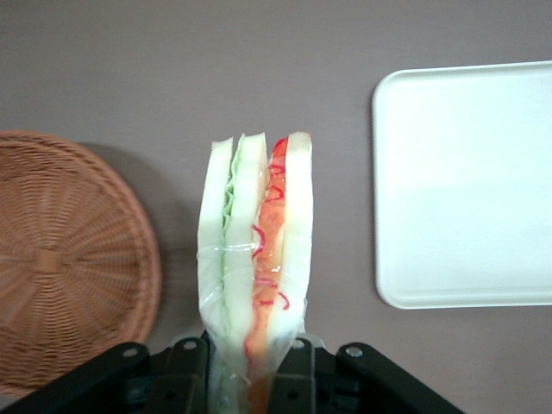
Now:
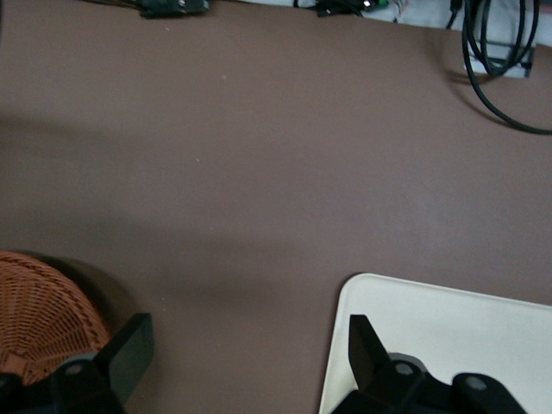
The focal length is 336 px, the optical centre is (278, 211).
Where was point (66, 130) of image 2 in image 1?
out of view
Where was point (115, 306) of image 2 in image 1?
[135, 181]
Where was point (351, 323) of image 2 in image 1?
on the gripper
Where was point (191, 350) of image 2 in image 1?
hidden
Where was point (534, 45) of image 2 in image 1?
out of view
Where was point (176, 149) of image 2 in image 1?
out of view
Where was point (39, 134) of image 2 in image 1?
out of view
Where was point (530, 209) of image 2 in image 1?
out of view
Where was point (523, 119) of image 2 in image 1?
out of view
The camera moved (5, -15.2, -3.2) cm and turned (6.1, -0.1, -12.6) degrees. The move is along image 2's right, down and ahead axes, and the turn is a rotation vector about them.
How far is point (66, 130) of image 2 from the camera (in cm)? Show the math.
Match in image 1: out of view, so can't triangulate
Depth by eye ≈ 44.4 cm
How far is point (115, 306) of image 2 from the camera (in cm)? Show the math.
Match in image 1: (135, 181)
Lens distortion: small
Corrected for the turn = (135, 181) rotated by (-6.1, 0.1, 12.6) degrees = (143, 186)
Disparity in y = 186 − 306 = -120 px
Pixels from centre = 186 − 211 = -25 px
Depth = (focal length × move down − pixels from centre × move ahead) ÷ disparity = (336 × (-15.2) − (-25) × (-3.2)) ÷ (-120) = (-5107.2 − 80) ÷ (-120) = -5187.2 ÷ (-120) = 43.2 cm
